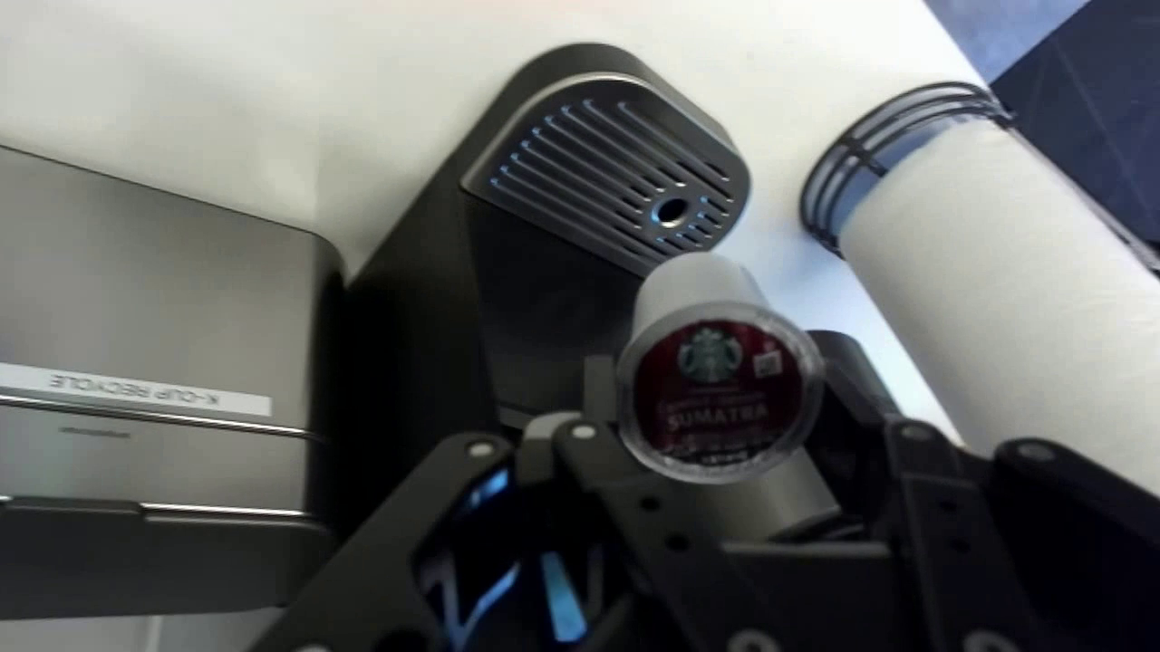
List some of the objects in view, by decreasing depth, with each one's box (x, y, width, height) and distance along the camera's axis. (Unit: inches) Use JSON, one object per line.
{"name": "black wire holder", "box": [799, 82, 214, 174], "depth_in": 19.3}
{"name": "black coffee machine", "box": [345, 44, 405, 476], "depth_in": 17.7}
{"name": "white paper towel roll", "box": [841, 121, 319, 373], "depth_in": 15.8}
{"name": "gray metal box", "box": [0, 149, 343, 469], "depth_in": 13.7}

